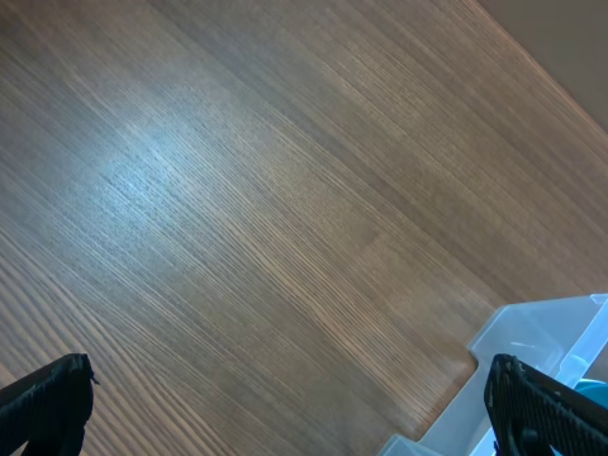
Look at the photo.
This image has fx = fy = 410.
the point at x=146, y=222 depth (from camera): 34.6 cm
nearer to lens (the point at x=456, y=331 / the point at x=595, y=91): the point at x=456, y=331
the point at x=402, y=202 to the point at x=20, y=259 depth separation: 7.9 cm
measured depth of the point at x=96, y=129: 35.0 cm
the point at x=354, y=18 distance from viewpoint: 42.4 cm
